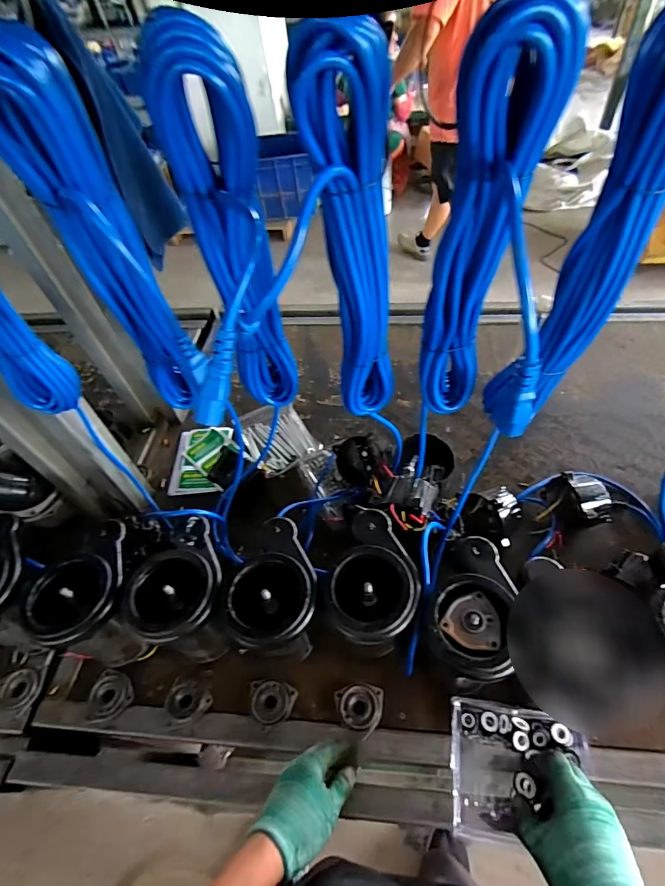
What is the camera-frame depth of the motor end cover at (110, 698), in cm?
63.9
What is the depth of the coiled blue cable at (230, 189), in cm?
37.4
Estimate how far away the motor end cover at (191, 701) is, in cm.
62.5
